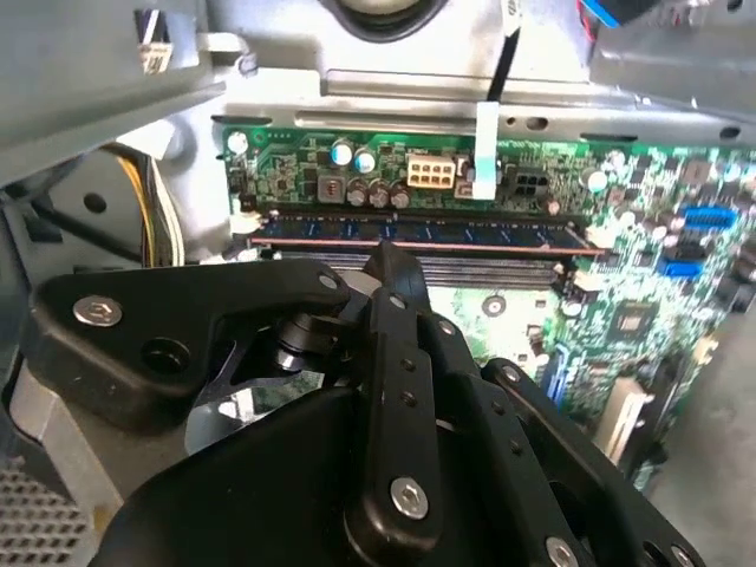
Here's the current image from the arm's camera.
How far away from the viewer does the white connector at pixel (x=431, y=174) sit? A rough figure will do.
approximately 19 centimeters
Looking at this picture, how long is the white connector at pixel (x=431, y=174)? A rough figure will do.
approximately 2 centimeters
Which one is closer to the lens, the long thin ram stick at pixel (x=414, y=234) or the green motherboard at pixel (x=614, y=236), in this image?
the long thin ram stick
